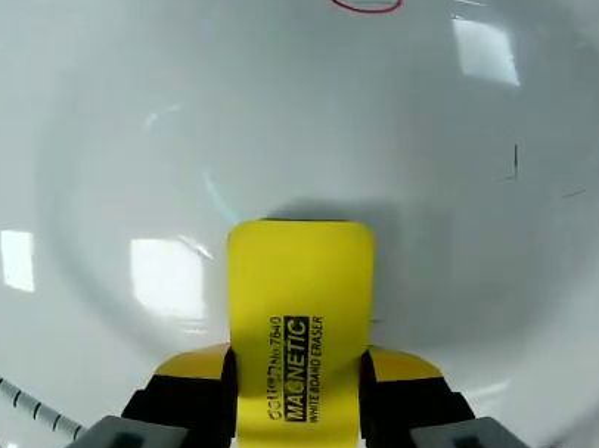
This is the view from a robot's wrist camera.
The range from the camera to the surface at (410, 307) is 125 millimeters.
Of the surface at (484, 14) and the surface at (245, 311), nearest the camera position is the surface at (245, 311).
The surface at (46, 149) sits 130 millimeters from the camera.
